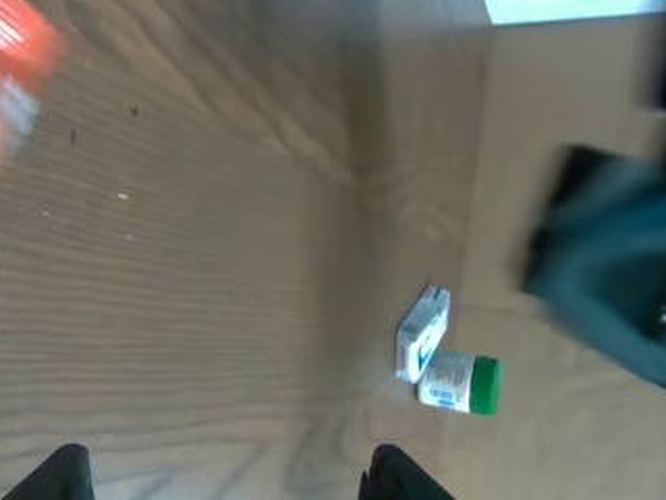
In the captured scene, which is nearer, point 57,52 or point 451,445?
point 57,52

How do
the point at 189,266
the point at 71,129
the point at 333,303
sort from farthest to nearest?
the point at 333,303 → the point at 189,266 → the point at 71,129

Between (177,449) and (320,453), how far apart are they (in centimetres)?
21.7

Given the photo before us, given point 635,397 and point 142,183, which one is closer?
point 142,183

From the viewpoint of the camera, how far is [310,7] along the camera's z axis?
42.6cm

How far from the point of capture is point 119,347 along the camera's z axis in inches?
11.02

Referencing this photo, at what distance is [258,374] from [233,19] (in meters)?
0.207

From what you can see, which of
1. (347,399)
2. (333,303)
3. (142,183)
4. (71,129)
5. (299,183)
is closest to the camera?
(71,129)

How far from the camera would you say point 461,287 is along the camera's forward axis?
994mm

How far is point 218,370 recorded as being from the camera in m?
0.365

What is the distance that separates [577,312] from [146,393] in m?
0.189

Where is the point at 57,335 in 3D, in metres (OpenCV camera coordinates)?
(-0.104, 0.032, 0.243)

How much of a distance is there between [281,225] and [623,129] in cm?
67.9

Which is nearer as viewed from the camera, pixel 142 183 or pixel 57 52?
pixel 57 52

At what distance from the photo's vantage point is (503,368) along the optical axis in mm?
961

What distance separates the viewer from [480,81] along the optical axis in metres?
0.976

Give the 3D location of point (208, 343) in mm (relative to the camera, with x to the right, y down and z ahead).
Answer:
(-67, 49, 352)

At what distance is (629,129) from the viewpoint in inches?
37.09

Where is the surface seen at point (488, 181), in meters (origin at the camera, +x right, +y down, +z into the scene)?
(0.213, -0.097, 0.998)

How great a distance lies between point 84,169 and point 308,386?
288 mm

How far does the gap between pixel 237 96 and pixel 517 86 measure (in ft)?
2.371

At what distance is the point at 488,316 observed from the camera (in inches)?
38.50

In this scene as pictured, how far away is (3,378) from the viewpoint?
8.62 inches
